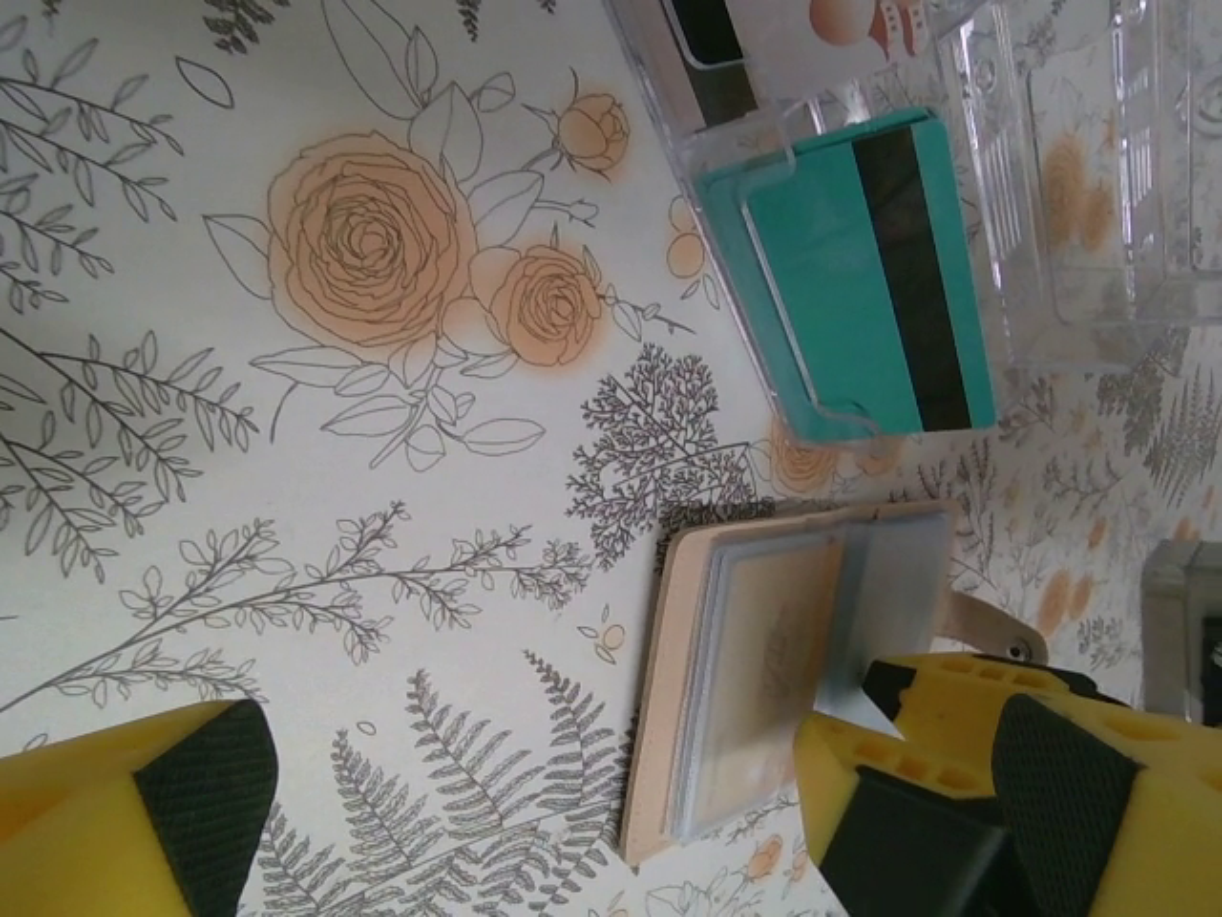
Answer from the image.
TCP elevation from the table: 3.2 in
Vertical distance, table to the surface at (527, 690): 0.0 in
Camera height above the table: 5.7 in
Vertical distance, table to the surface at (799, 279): 0.8 in
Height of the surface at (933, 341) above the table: 1.8 in
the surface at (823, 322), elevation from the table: 0.8 in
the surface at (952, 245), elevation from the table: 2.1 in
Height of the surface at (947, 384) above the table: 1.8 in
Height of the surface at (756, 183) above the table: 0.7 in
